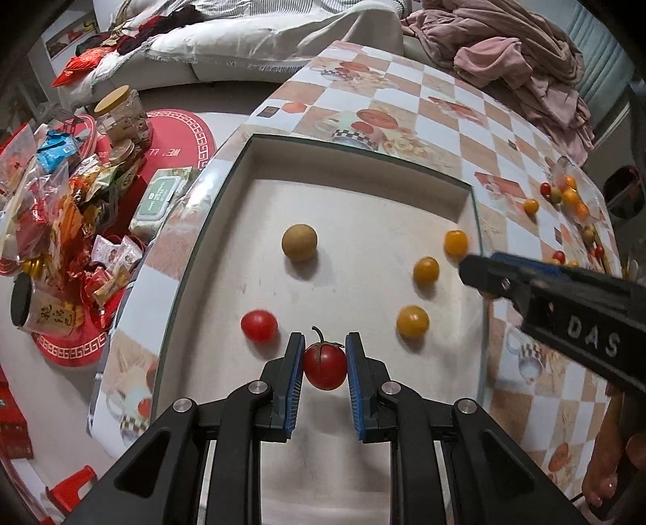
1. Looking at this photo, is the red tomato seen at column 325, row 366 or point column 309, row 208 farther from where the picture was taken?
point column 309, row 208
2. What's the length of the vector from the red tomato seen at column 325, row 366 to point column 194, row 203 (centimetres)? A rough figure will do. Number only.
19
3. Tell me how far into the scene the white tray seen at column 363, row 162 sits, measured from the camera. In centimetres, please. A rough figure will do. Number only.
20
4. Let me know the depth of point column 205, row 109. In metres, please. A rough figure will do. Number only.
1.02
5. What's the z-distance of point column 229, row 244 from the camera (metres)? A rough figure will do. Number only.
0.19
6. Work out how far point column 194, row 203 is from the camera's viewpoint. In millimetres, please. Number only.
203
